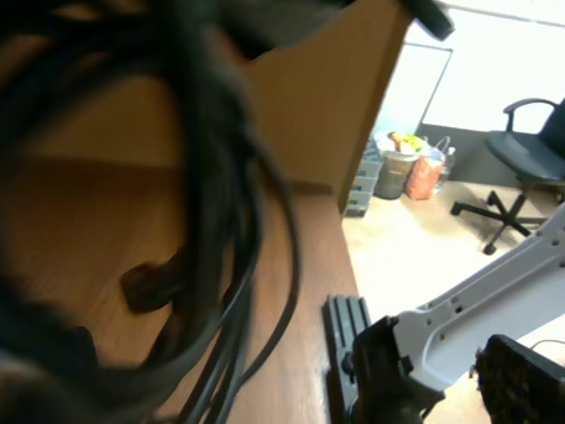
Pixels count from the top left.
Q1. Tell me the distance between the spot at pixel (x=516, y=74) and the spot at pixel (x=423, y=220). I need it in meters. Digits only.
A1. 0.995

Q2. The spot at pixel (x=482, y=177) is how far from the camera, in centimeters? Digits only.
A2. 269.0

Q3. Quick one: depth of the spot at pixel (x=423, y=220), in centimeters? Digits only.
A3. 234.9

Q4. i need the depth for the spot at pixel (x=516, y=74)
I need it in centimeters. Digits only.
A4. 225.8

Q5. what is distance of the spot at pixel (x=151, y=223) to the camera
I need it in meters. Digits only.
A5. 0.725

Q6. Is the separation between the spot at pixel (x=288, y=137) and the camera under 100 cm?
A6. yes

